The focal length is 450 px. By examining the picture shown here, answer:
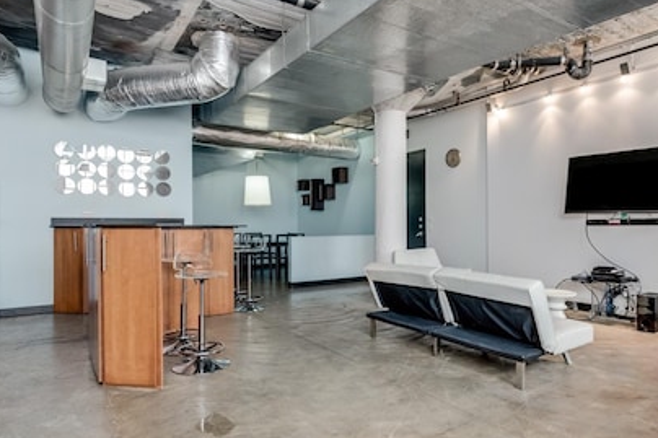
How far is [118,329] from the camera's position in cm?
334

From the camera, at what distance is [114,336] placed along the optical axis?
132 inches

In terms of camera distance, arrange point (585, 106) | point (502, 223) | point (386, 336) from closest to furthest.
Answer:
point (386, 336) → point (585, 106) → point (502, 223)

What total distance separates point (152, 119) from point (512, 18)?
17.5 ft

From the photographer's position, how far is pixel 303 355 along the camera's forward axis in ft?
13.2

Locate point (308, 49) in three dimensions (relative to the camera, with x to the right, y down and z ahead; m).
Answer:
(-0.17, -1.58, 4.24)

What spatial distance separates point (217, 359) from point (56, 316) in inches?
124

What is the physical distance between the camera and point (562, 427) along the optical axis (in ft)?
8.16

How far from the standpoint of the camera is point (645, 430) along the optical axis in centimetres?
241

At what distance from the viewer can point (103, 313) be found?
3329 millimetres

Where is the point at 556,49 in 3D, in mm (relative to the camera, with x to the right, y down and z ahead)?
(2893, -2142, 5524)

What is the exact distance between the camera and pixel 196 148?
11413 millimetres

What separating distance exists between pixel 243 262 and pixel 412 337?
4.32 m

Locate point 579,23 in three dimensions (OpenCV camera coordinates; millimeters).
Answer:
(1967, -1529, 3407)

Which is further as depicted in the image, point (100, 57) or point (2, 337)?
point (100, 57)

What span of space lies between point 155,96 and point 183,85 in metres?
0.45

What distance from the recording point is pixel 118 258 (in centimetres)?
329

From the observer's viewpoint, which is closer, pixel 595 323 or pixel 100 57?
pixel 595 323

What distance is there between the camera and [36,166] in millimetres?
6148

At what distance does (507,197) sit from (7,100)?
6.74 meters

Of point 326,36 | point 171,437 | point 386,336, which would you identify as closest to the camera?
point 171,437

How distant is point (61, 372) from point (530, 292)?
12.0 ft

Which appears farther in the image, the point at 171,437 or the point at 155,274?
the point at 155,274
